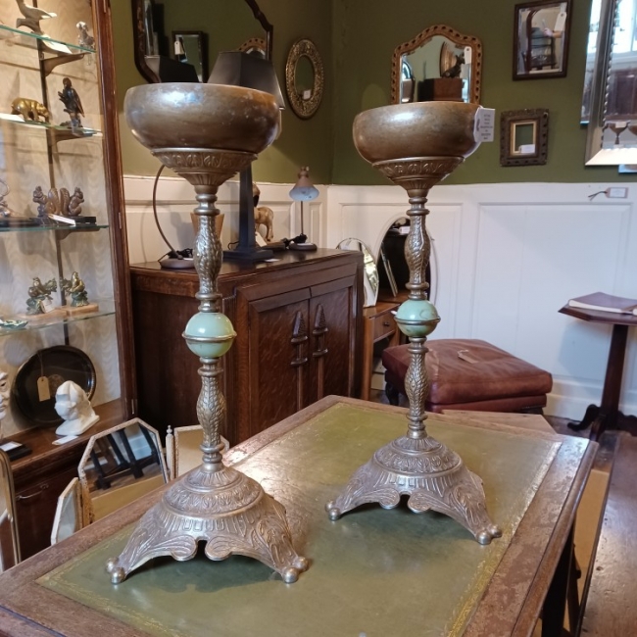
the decorative plate at [55, 375] width across: 1.0 ft
max dimension of the white bust sculpture at [73, 410]: 0.6 ft
distance from the dark lampshade at [246, 73] to the white bust sculpture at [73, 410]: 4.6 ft
